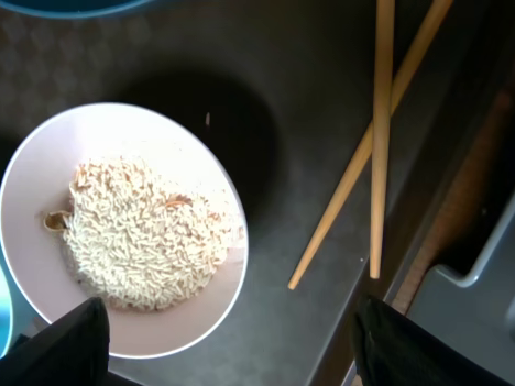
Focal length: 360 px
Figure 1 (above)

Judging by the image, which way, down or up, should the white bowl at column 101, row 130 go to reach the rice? down
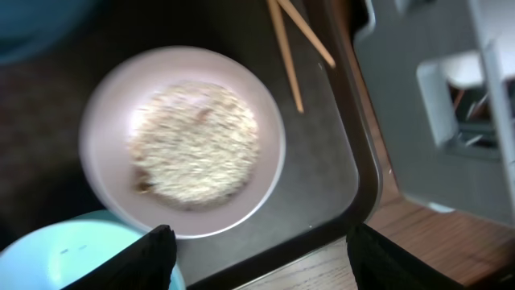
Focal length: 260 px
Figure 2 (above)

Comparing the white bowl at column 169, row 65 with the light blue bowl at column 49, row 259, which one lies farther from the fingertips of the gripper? the light blue bowl
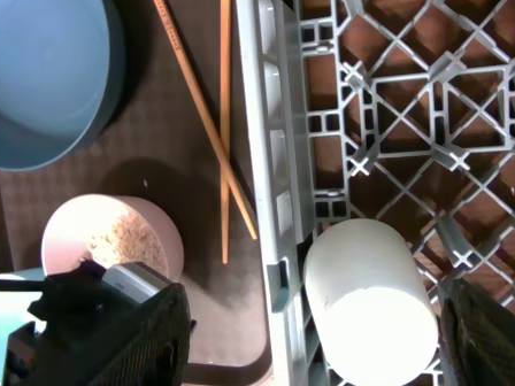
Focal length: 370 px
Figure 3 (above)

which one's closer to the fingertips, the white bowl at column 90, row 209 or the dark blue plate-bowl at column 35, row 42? the white bowl
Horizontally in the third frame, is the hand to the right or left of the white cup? left
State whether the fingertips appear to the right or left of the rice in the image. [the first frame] right
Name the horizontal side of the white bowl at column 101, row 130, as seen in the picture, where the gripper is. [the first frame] right
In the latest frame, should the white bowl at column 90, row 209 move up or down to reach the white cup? down
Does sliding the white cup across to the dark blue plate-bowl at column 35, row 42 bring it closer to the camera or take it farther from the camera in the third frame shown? farther
